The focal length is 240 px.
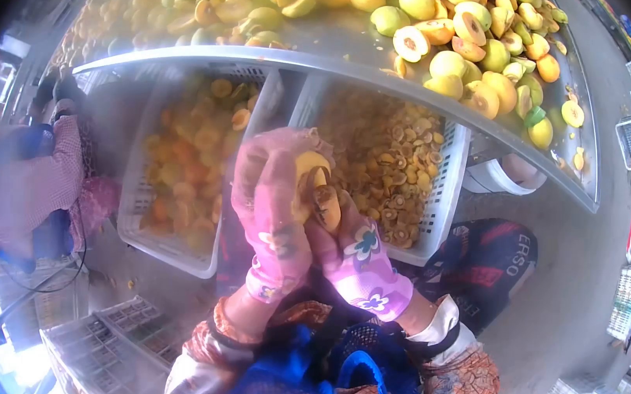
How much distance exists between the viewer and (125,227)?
0.528 meters

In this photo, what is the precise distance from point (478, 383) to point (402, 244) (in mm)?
376

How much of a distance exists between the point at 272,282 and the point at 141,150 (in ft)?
2.060

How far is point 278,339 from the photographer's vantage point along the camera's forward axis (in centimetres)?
30.1

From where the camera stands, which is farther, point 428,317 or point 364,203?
point 364,203

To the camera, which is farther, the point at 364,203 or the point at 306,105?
the point at 364,203

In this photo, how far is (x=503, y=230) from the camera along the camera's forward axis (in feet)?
0.824

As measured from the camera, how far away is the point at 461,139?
0.424 m

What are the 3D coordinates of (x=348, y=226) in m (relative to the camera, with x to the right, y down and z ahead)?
(0.029, 0.025, 0.204)

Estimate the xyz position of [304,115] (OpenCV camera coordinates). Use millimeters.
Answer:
(-23, -175, 492)

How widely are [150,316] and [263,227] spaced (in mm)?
926

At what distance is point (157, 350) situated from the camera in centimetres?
51.1

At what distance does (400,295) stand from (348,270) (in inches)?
2.64

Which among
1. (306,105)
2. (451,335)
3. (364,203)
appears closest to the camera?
(451,335)

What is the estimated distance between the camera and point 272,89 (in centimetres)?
51.6

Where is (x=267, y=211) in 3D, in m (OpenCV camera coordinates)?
(-0.031, 0.009, 0.154)

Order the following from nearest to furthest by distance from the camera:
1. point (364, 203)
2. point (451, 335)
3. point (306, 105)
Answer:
point (451, 335), point (306, 105), point (364, 203)

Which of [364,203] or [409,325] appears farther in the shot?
[364,203]

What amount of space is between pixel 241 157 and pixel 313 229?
88 mm

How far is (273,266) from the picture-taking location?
0.600 ft

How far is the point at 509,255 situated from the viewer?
226 millimetres

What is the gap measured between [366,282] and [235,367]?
0.199 m

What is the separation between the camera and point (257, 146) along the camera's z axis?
0.166 metres
